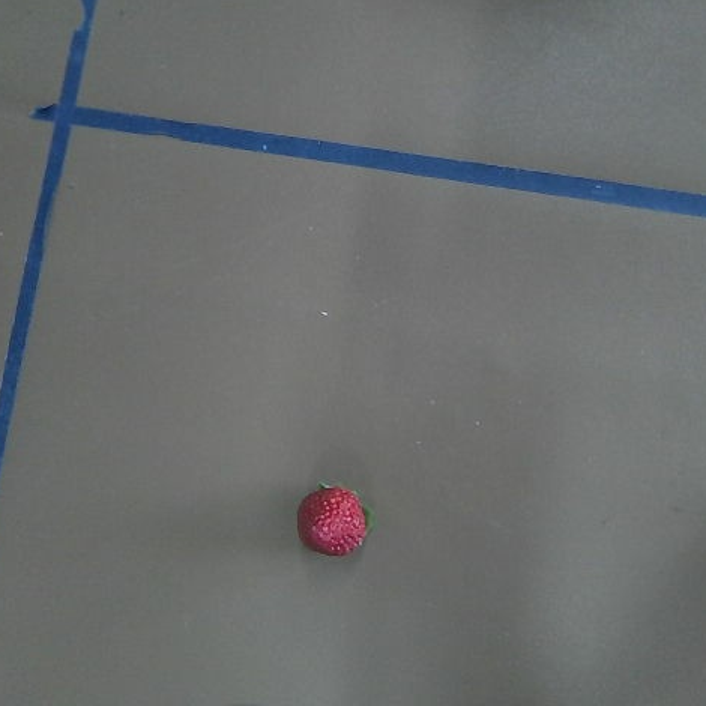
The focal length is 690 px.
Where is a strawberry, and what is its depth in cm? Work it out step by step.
Position in the image: (331, 517)
Opposite edges: (298, 512), (367, 529)
Size in pixels = √((367 − 298)² + (529 − 512)²) = 71 px
Physical size ≈ 3.3 cm
Distance from the camera = focal length × physical size / size in pixels = 690 × 3.3 / 71 = 32.1 cm
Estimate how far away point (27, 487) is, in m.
0.358
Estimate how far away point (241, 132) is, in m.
0.349
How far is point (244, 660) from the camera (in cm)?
33.9
